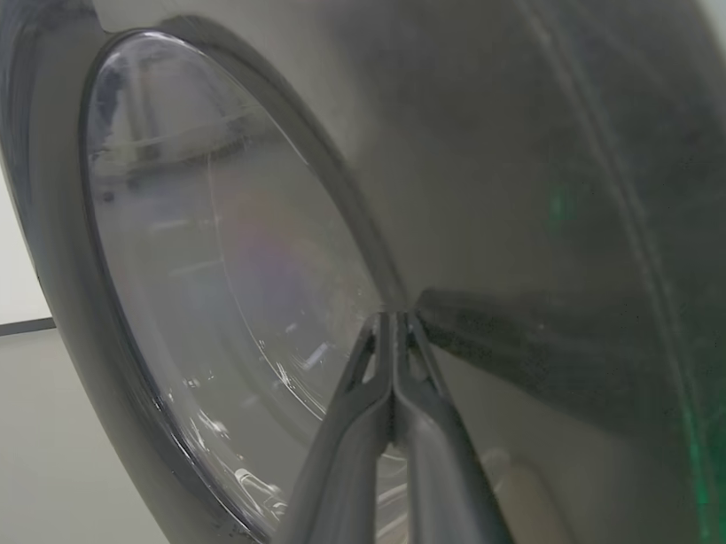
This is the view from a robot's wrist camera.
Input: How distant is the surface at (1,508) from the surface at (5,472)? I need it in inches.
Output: Around 2.7 inches.
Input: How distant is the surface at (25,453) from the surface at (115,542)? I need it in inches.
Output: Around 12.4 inches.
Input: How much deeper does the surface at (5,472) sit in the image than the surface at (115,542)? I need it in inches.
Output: Around 4.9 inches.
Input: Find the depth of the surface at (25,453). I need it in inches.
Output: Around 32.6 inches.
